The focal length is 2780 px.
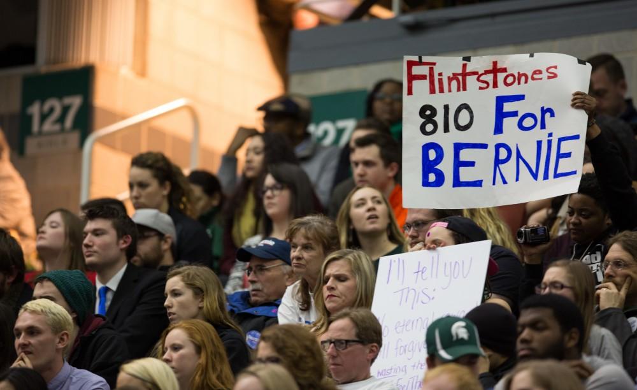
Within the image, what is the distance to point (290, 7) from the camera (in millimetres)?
38375

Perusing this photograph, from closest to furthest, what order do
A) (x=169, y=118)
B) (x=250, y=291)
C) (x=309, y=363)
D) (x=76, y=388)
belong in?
1. (x=309, y=363)
2. (x=76, y=388)
3. (x=250, y=291)
4. (x=169, y=118)

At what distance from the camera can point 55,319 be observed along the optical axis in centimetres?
1594

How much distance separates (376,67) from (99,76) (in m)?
5.24

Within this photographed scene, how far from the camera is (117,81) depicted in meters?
33.0

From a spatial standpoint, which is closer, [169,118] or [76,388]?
[76,388]

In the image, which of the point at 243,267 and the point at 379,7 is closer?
the point at 243,267

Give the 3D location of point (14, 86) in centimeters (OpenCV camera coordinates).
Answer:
(-372, -132, 3409)

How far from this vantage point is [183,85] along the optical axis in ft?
115

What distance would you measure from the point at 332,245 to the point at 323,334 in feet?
8.23

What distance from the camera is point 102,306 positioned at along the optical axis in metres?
18.9

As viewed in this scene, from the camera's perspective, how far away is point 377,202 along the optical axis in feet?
62.4

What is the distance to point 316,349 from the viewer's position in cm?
1320

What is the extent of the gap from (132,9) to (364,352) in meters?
19.7

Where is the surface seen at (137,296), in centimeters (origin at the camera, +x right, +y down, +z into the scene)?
(-119, 67, 1834)

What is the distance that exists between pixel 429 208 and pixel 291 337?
3.41 m

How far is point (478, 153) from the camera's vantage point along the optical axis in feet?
53.8

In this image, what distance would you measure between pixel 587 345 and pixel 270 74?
82.4 ft

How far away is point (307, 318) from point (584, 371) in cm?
481

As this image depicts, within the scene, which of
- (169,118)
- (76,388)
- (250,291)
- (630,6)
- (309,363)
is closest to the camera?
(309,363)

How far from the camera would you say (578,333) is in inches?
498

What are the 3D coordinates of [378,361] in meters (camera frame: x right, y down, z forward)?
(0.33, 0.91, 15.27)
